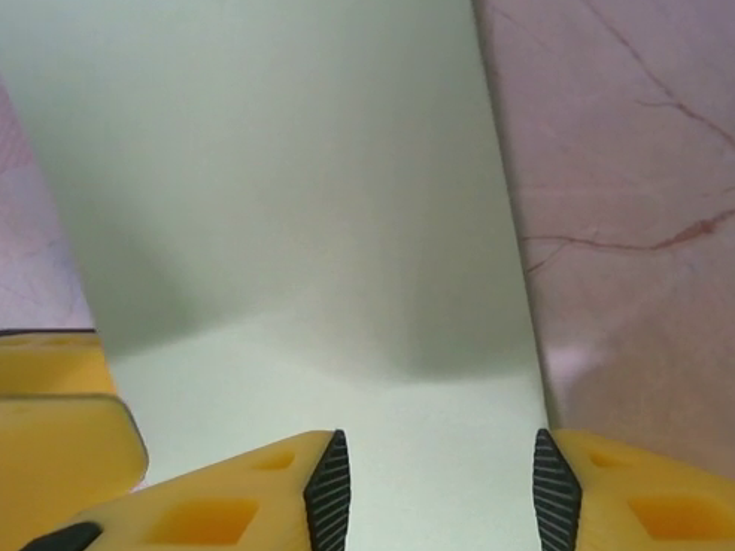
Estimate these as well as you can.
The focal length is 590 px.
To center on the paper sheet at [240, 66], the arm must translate left.
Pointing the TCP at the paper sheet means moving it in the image up.
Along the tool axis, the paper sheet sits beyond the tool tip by 0.032 m.
